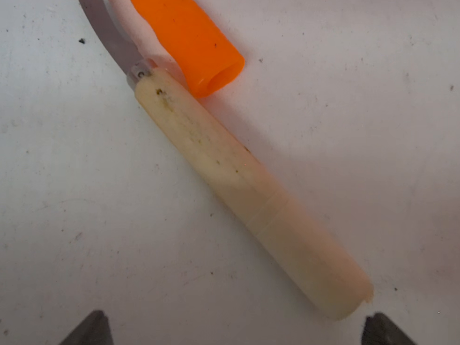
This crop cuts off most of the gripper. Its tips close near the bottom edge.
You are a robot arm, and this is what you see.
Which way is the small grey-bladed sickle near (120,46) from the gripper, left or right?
Left

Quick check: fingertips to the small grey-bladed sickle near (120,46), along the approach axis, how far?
10 cm

